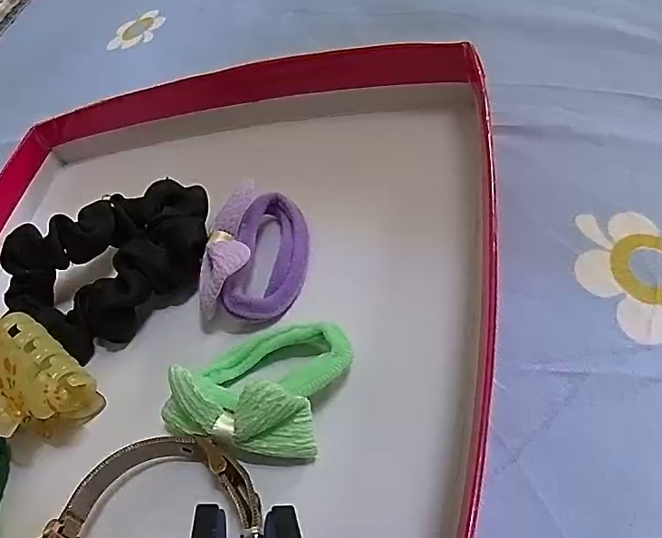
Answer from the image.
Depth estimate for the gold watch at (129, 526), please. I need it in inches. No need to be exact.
Depth: 5 in.
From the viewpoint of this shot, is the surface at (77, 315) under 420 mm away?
yes
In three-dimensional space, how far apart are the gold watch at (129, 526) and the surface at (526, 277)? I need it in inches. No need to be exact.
About 5 in.
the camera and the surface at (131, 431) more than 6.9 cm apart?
yes
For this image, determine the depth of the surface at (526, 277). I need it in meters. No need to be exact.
The depth is 0.15 m.
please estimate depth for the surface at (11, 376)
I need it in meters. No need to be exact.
Estimated at 0.14 m.
